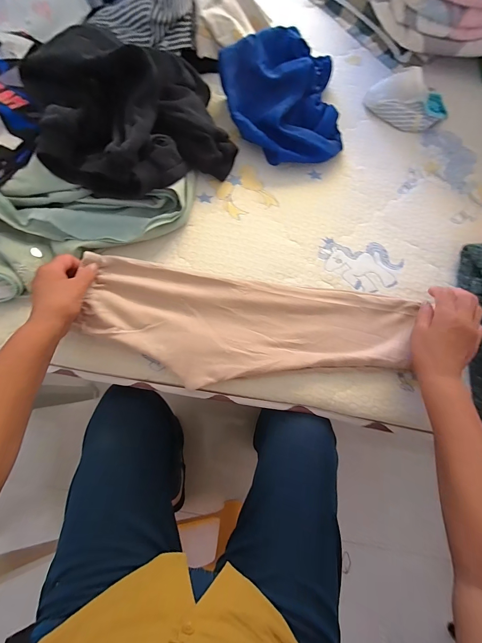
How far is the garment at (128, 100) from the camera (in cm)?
48.9
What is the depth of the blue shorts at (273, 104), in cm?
54.5
